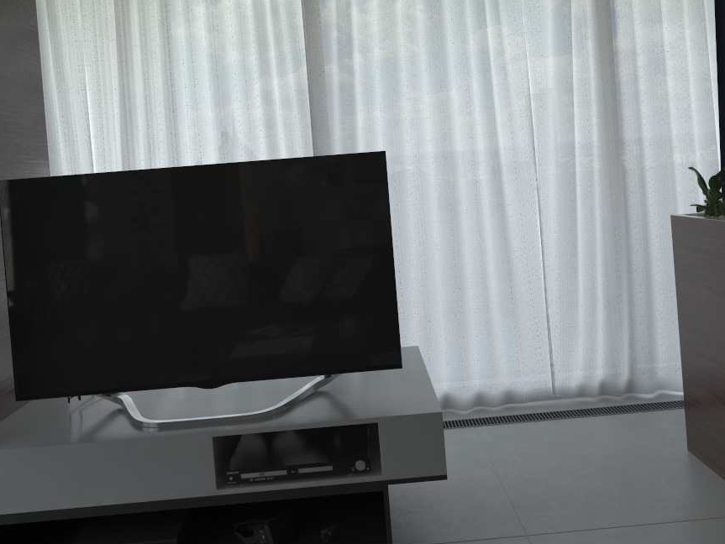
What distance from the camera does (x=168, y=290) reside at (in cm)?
240

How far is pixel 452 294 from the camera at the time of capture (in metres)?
3.74

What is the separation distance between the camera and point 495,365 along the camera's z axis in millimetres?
3785

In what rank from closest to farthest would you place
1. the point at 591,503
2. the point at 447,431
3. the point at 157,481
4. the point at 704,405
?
the point at 157,481
the point at 591,503
the point at 704,405
the point at 447,431

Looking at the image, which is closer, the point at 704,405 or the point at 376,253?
the point at 376,253

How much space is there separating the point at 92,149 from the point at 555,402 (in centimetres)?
265

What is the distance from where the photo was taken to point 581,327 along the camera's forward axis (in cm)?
380

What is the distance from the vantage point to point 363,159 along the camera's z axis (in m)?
2.35

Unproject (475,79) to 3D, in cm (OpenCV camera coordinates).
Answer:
(57, -97, 365)

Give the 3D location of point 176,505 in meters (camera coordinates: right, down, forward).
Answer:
(-0.54, 0.68, 2.27)

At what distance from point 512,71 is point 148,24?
1837mm

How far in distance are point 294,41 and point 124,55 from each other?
831mm

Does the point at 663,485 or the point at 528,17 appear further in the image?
the point at 528,17

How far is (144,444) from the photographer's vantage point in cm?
225

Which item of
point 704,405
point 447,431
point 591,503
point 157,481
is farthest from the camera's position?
point 447,431

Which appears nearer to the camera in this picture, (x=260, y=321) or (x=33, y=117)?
(x=260, y=321)

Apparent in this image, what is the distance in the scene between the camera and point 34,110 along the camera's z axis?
9.38 ft

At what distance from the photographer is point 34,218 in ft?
7.77

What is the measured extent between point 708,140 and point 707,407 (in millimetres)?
1467

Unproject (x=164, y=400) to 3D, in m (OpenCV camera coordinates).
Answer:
(-0.68, 0.43, 2.61)

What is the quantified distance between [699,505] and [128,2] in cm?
328

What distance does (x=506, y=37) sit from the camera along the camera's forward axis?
361 cm

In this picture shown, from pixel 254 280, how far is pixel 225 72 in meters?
1.62
